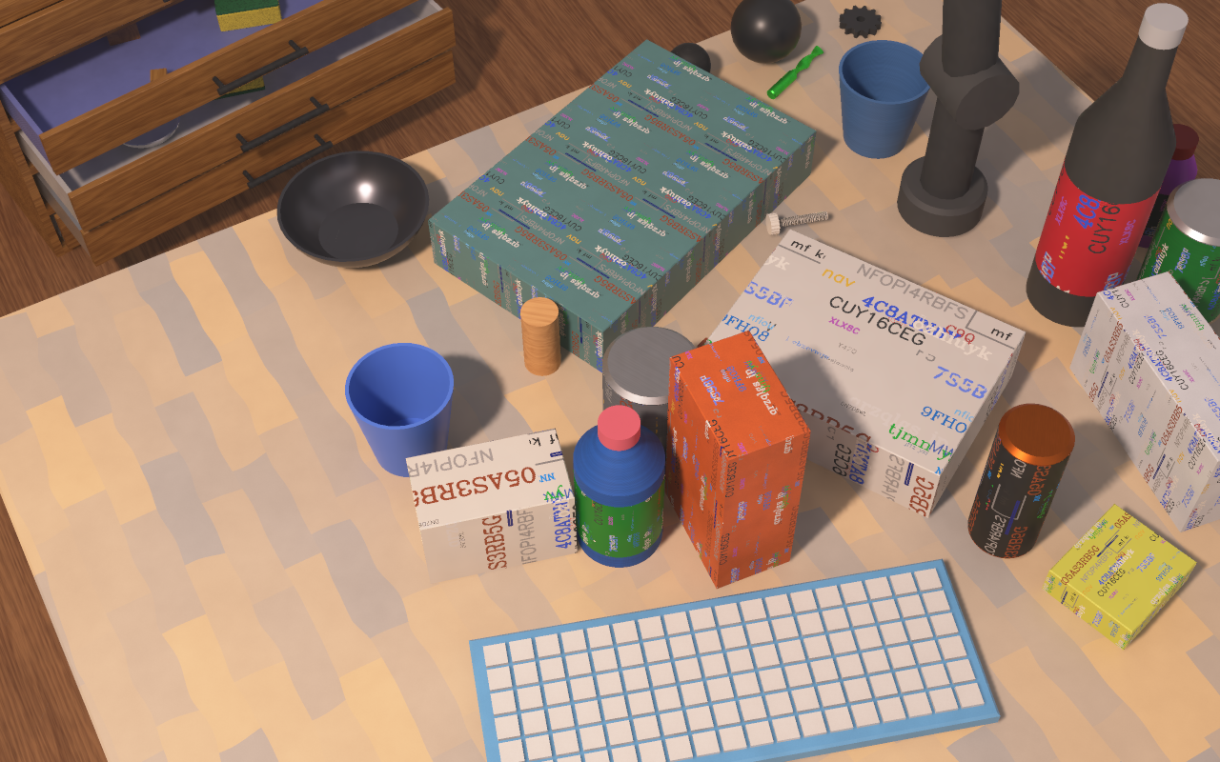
the bottle at (619, 489) depth estimate (m): 1.119
distance the surface at (338, 729) to the bottle at (619, 489) (m): 0.261
the box at (1118, 576) depth (m): 1.159
